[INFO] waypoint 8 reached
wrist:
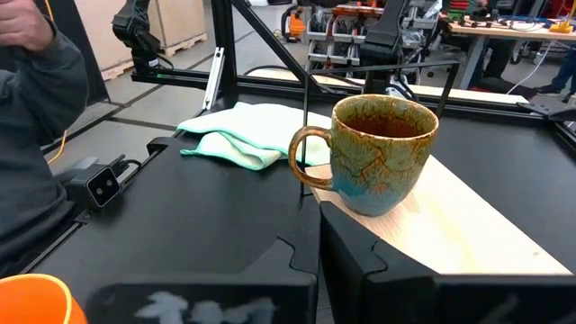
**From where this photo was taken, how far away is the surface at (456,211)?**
34.0 cm

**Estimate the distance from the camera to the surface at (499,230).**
31.7 cm

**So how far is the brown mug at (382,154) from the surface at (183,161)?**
34.8 cm

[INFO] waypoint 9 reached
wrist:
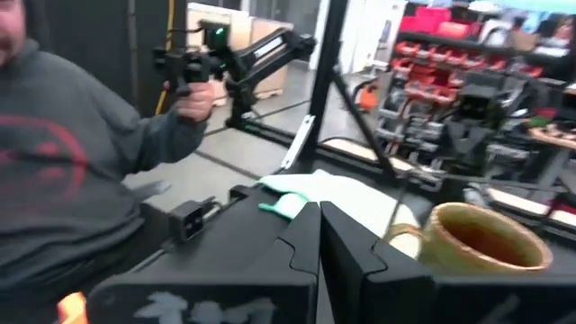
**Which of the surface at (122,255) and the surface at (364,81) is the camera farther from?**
The surface at (364,81)

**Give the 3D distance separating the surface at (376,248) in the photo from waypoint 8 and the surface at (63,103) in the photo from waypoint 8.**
75.5 cm

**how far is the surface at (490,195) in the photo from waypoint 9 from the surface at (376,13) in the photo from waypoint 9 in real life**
444.3 cm

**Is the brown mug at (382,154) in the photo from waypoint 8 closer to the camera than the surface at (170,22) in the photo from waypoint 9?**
Yes

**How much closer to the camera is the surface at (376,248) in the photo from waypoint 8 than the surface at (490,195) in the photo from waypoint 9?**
59.5 cm

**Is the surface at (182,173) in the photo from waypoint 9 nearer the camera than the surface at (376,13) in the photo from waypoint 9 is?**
Yes

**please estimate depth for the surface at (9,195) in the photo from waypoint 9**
52.6 cm

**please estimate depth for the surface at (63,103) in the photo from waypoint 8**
61.2 cm

